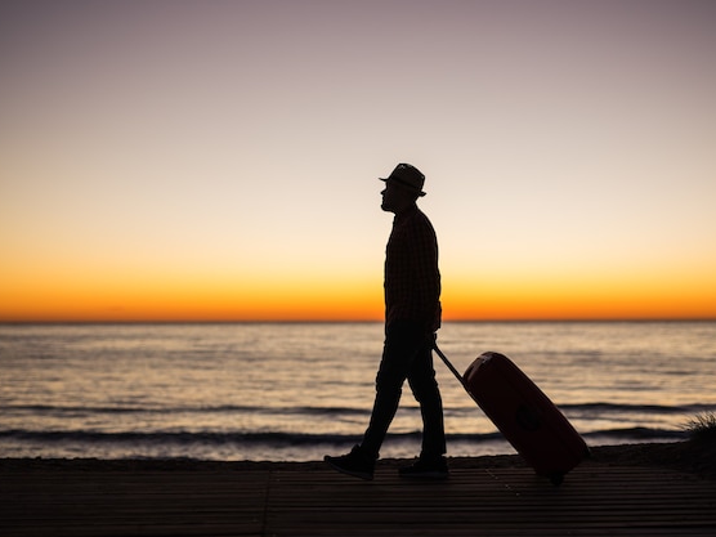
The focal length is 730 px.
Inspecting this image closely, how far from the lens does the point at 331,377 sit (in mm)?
33134

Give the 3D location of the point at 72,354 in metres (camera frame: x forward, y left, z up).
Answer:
(50.89, 19.74, -5.97)

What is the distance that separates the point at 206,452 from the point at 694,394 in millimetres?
18956

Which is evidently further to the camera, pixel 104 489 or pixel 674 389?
pixel 674 389

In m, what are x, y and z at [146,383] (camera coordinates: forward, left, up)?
(30.01, 8.65, -4.68)

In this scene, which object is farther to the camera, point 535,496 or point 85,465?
point 85,465

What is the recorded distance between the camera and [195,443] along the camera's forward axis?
15.4 metres

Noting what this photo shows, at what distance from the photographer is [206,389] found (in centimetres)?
2762

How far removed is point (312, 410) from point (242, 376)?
39.5 feet

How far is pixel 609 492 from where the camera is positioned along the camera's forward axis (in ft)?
14.1

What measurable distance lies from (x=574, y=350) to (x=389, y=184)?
52492mm

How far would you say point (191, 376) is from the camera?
110ft

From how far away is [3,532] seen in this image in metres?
3.39

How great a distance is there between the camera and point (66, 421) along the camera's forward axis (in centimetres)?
1952

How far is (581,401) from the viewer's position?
967 inches

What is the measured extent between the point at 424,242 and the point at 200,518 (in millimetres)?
2294

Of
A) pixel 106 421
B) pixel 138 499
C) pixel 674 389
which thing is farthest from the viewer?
pixel 674 389

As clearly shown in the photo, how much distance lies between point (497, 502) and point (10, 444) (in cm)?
1405

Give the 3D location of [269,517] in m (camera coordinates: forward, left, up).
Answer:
(3.71, 0.45, -1.26)

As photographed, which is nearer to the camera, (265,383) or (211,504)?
(211,504)

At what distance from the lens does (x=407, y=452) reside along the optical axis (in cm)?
1374

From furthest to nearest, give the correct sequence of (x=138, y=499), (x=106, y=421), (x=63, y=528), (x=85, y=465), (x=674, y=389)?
(x=674, y=389) > (x=106, y=421) > (x=85, y=465) > (x=138, y=499) > (x=63, y=528)

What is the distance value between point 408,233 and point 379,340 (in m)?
74.9
